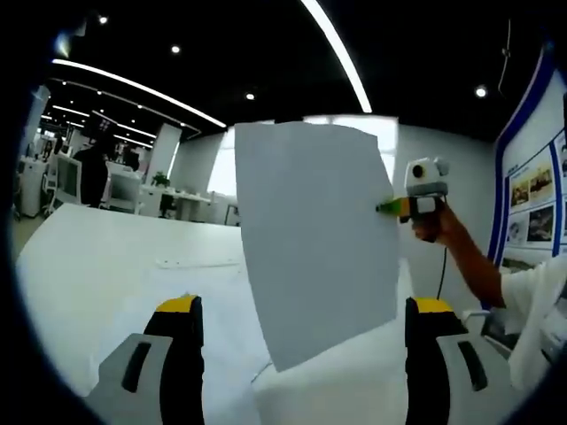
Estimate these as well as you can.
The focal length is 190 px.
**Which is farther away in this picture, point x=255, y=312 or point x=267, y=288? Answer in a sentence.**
Of point x=255, y=312 and point x=267, y=288, the more distant from the viewpoint is point x=255, y=312.

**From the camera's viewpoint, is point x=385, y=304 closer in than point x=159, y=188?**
Yes.

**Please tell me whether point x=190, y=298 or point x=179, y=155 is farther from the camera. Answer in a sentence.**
Looking at point x=190, y=298 and point x=179, y=155, the one further back is point x=179, y=155.

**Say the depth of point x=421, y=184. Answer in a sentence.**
Point x=421, y=184 is at a depth of 27.6 centimeters.

